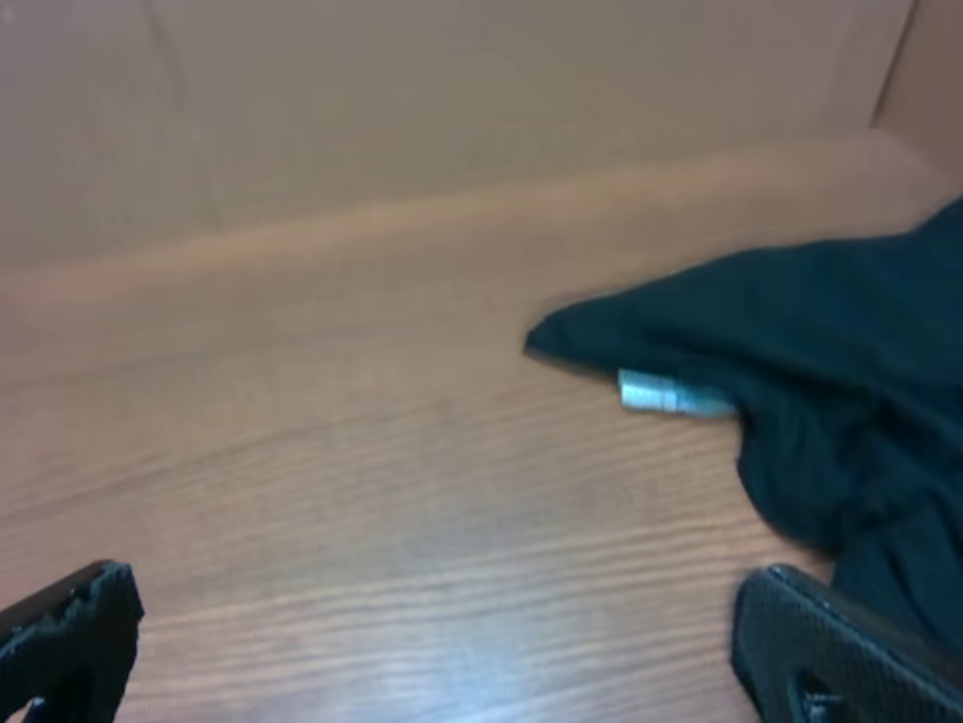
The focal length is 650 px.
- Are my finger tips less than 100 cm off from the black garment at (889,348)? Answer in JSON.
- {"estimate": true}
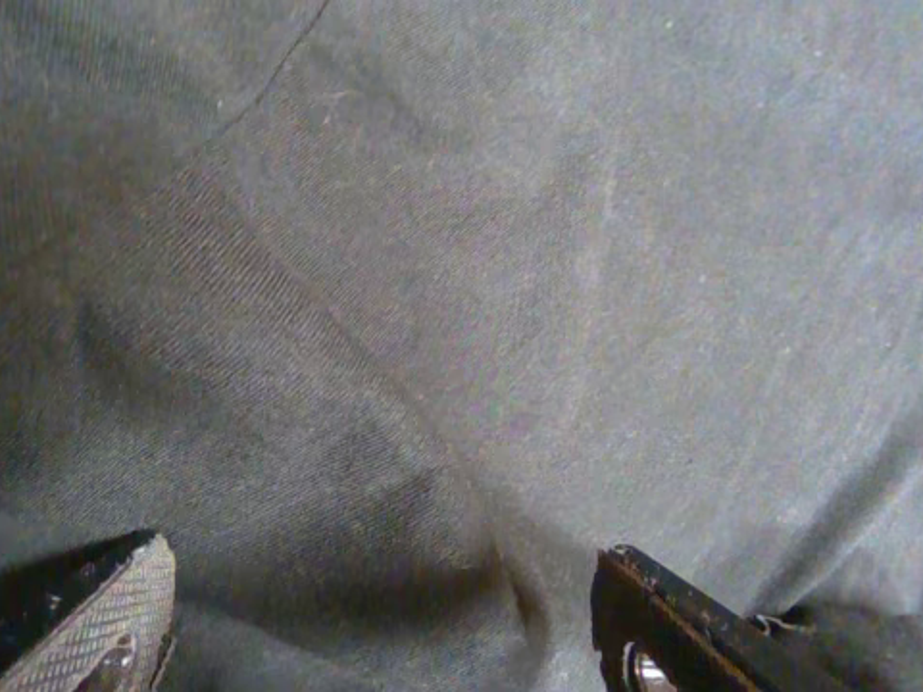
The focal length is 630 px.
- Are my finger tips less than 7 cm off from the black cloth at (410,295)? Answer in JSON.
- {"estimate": true}
